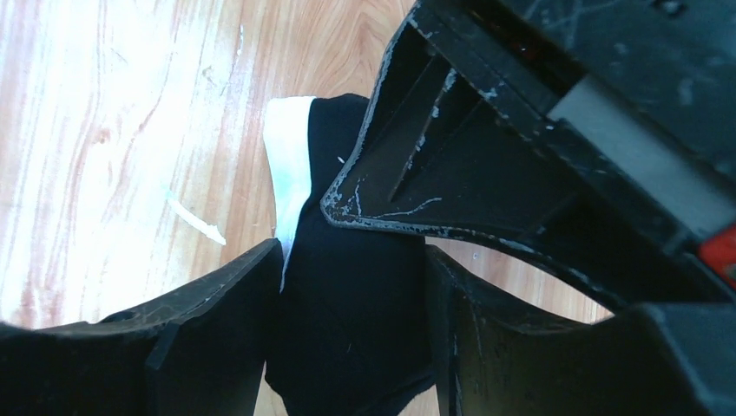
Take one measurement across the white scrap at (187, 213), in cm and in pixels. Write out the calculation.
True span: about 3.2 cm
Edge pixels: (164, 195), (226, 244)
Span in the image = sqrt((226 - 164)^2 + (244 - 195)^2) = 79 px
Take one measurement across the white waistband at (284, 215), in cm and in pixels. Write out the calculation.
True span: about 7.8 cm
Edge pixels: (281, 289), (290, 97)
Span in the image = sqrt((290 - 281)^2 + (289 - 97)^2) = 192 px
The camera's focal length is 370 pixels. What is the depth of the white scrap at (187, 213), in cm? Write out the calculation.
Distance from the camera = focal length * true span / span in the image = 370 * 3.2 / 79 = 15.0 cm
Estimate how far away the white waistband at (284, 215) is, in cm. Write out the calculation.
Distance from the camera = focal length * true span / span in the image = 370 * 7.8 / 192 = 15.0 cm
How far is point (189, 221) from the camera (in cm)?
15.4
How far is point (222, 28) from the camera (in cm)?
15.6
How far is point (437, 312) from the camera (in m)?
0.112
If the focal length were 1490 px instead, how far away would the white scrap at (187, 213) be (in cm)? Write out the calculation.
Distance from the camera = focal length * true span / span in the image = 1490 * 3.2 / 79 = 60.4 cm
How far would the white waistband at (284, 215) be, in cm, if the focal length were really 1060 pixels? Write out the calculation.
Distance from the camera = focal length * true span / span in the image = 1060 * 7.8 / 192 = 43.1 cm
